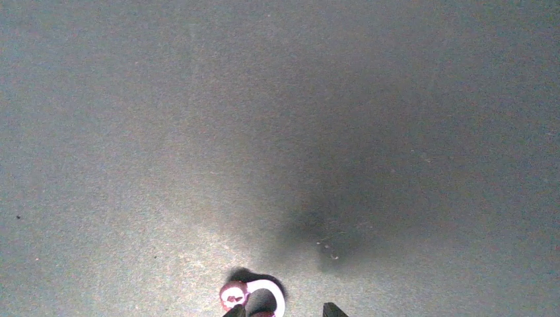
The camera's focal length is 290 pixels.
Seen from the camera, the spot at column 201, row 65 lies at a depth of 0.127 metres.
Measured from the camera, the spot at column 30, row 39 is 0.132 metres away.
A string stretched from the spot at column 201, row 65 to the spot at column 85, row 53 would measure 0.056 metres.
